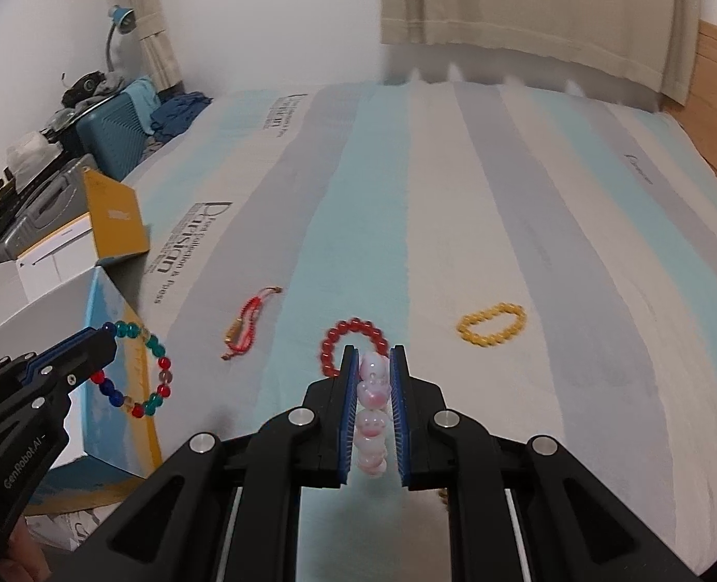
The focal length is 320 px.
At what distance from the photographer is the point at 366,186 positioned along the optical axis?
540 millimetres

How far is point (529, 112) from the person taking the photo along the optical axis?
72.6 centimetres

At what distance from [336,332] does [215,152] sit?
68.8 centimetres

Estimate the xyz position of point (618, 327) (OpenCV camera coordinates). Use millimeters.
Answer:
(314, 49, 290)

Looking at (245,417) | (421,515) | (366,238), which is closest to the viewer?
(421,515)

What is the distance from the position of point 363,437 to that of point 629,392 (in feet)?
1.03

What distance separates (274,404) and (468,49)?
1169 millimetres

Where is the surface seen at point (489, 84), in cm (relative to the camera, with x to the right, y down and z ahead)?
(46.4, -74.1, 89.8)

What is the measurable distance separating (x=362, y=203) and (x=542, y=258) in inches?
11.44

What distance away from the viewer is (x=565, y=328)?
0.995ft

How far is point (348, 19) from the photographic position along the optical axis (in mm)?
779

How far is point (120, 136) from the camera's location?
0.76m

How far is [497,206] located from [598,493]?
50.0 centimetres

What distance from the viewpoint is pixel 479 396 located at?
0.27 meters

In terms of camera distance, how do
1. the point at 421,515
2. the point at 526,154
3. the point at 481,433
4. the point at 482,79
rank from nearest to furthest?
the point at 481,433, the point at 421,515, the point at 526,154, the point at 482,79

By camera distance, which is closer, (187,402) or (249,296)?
(187,402)

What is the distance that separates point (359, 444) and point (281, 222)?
42.8 centimetres

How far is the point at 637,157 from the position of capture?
580mm

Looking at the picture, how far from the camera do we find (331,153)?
2.123ft

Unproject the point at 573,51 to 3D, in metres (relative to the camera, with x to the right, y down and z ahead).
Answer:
(0.696, -0.786, 0.640)

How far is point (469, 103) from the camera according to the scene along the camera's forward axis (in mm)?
768

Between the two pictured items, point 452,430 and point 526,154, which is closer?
point 452,430

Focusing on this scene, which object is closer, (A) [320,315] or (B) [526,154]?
(A) [320,315]
